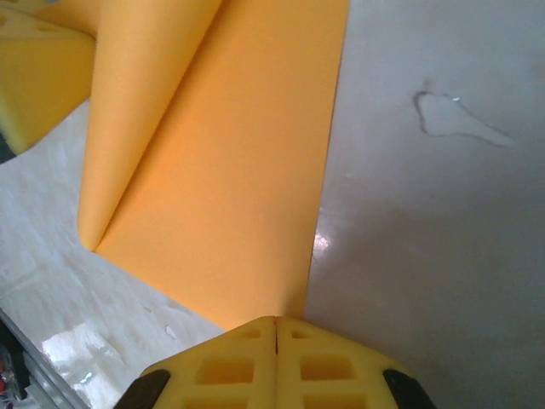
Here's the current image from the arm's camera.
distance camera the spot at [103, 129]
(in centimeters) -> 9.1
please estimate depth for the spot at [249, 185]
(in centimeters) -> 8.8
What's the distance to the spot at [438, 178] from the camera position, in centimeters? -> 6.1
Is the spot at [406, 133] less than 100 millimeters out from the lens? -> Yes
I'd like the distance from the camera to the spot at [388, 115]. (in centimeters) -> 6.4
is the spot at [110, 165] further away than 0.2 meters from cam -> No
